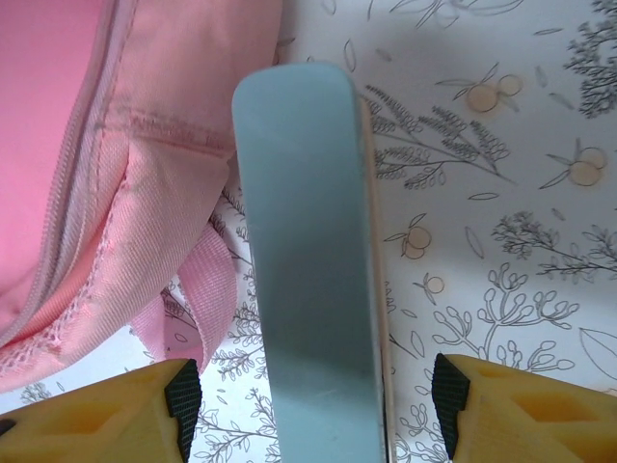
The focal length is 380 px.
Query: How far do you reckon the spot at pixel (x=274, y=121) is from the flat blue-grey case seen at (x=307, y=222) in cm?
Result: 2.7 cm
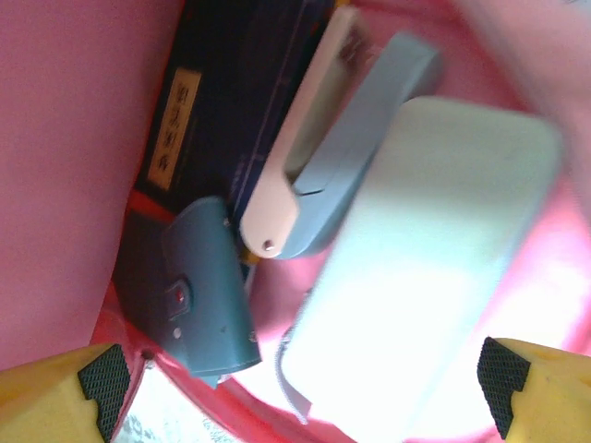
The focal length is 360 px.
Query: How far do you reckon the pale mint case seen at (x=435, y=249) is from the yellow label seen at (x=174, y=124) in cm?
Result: 21.7 cm
